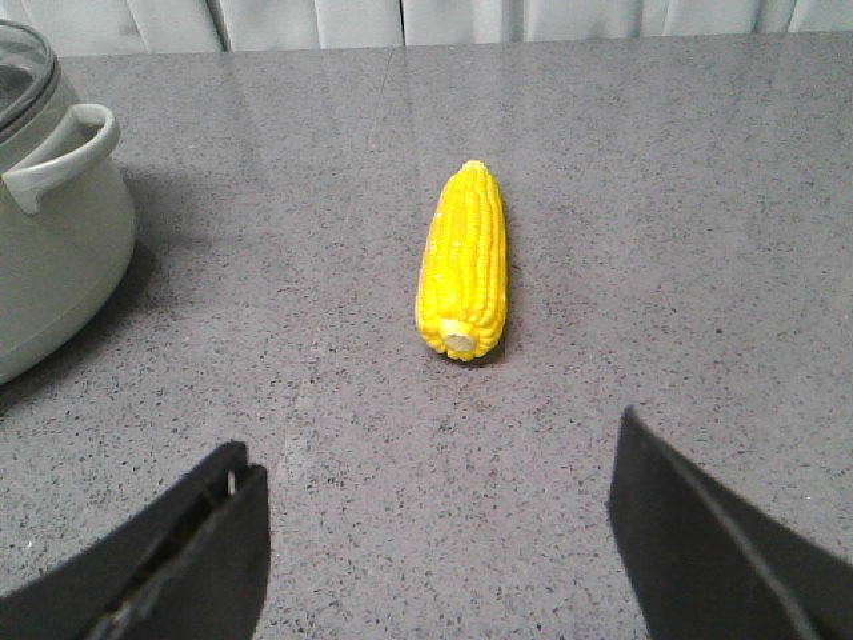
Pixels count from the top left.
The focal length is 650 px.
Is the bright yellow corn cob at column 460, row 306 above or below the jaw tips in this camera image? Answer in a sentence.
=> In the camera image, the bright yellow corn cob at column 460, row 306 is above the jaw tips.
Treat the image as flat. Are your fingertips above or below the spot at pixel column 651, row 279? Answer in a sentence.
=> The fingertips appear below the spot at pixel column 651, row 279 in the image.
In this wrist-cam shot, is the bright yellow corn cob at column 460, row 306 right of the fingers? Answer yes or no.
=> Yes.
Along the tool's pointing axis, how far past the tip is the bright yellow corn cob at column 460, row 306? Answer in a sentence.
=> Along the tool axis, the bright yellow corn cob at column 460, row 306 sits beyond the tool tip by 22.9 centimeters.
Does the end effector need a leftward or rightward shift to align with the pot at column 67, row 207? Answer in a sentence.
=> The side of the gripper that the pot at column 67, row 207 is on is the left.
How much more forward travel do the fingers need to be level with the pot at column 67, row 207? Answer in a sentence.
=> Ignoring sideways offset, the pot at column 67, row 207 is ahead of the fingertips along the approach axis by 25.4 centimeters.
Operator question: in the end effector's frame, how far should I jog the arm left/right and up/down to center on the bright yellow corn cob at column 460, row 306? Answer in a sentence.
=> To line the gripper up with the bright yellow corn cob at column 460, row 306 in its own frame, it should move 1.6 centimeters to the right and 5.2 centimeters down.
